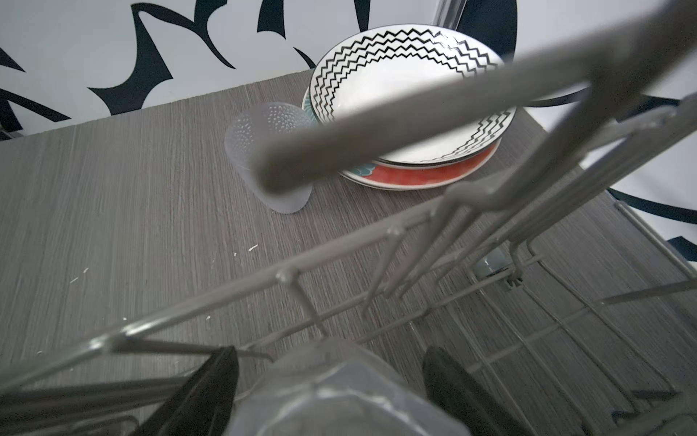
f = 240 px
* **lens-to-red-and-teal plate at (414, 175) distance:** 8.0 inches
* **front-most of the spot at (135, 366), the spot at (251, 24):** the spot at (135, 366)
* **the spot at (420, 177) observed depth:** 7.9 inches
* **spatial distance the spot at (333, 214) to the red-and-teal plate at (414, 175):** 3.5 inches
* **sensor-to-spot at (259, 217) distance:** 10.0 inches
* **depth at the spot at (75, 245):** 9.7 inches
